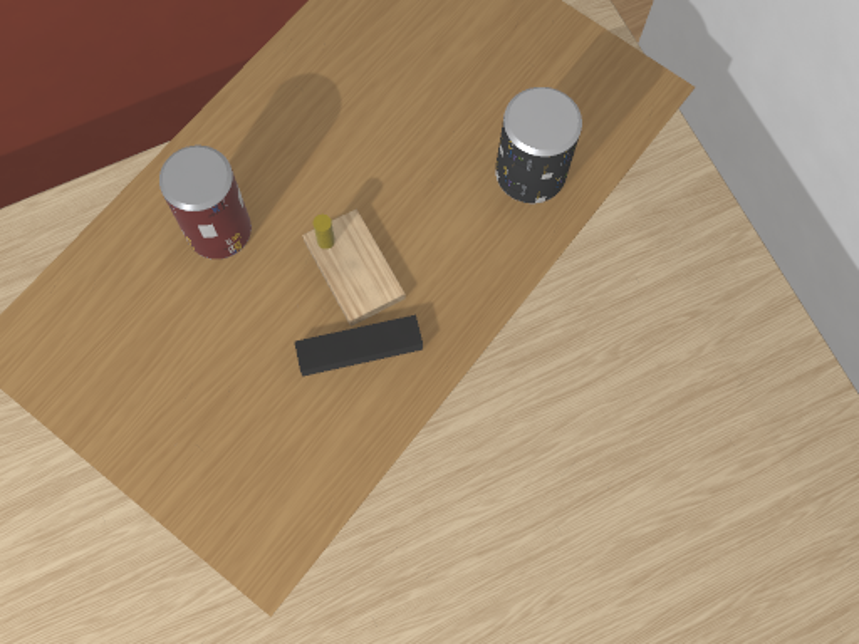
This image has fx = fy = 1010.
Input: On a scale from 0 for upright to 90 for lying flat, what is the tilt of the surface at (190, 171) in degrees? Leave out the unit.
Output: 90
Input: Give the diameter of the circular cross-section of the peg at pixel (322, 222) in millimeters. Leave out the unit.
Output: 18
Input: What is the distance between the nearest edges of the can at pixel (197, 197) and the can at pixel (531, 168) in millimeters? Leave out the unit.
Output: 256
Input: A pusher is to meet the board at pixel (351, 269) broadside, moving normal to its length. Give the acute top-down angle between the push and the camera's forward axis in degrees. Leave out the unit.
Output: 61
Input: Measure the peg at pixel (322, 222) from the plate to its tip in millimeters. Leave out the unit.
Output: 44
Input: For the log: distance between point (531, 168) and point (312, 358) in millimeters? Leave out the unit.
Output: 276
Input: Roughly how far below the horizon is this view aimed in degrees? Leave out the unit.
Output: 71
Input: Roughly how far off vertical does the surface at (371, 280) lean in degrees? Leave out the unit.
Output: 90
